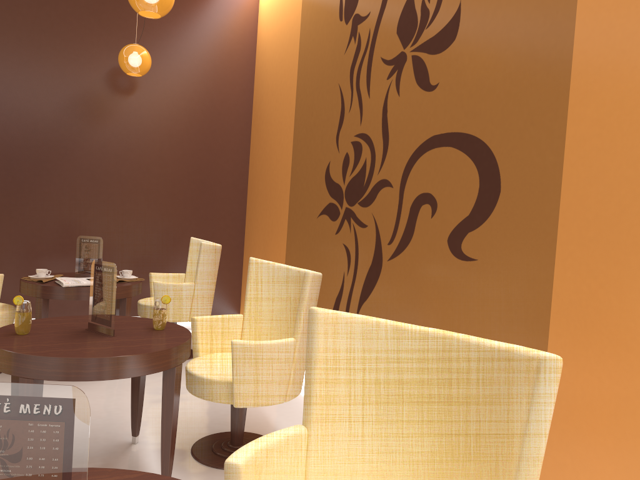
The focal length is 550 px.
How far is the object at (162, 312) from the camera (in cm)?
273.8
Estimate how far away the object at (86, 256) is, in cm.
435.4
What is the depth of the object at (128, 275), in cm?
445.6
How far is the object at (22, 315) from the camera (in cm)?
245.7
